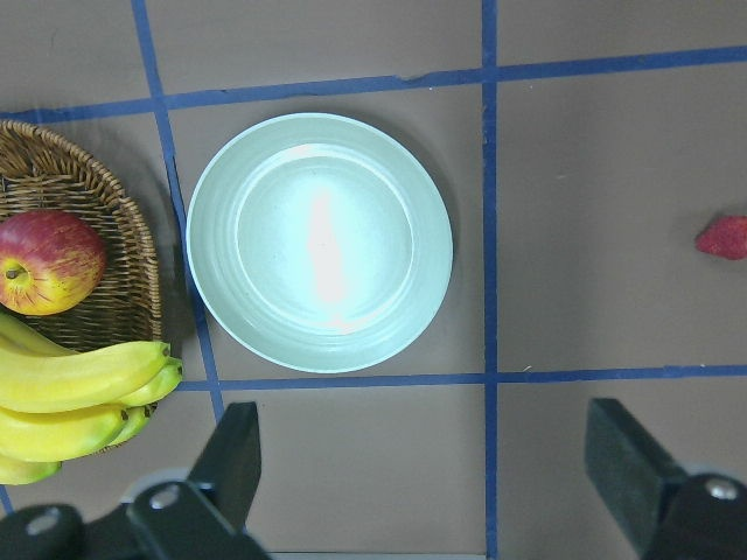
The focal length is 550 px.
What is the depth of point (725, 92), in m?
0.365
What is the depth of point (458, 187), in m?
0.399
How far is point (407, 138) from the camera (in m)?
0.390
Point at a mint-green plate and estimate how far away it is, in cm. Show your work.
Pixel: (320, 250)
Endpoints: (187, 243), (451, 243)
Size in the image = 451 - 187 = 264 px
True size ~ 19.3 cm
Distance from the camera = focal length * true size / size in the image = 550 * 19.3 / 264 = 40.2 cm
